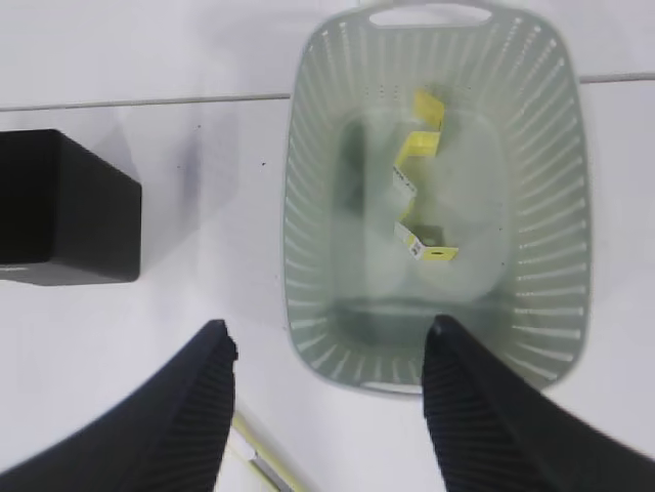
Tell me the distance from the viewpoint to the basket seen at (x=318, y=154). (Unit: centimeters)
34 centimeters
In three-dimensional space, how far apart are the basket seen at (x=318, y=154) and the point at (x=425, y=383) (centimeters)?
24 centimeters
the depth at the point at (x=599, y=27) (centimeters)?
36 centimeters
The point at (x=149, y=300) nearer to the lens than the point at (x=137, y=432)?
no
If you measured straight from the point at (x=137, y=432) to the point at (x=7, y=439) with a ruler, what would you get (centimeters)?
35 centimeters
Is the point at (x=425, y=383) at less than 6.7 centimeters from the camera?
no
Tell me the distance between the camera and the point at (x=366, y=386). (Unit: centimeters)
25 centimeters
